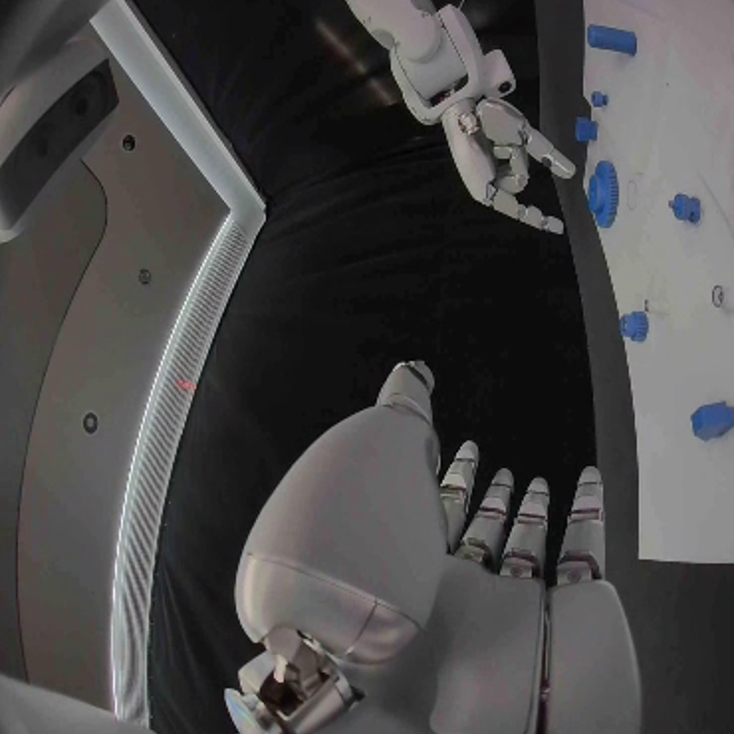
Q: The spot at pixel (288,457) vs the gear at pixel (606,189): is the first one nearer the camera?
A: nope
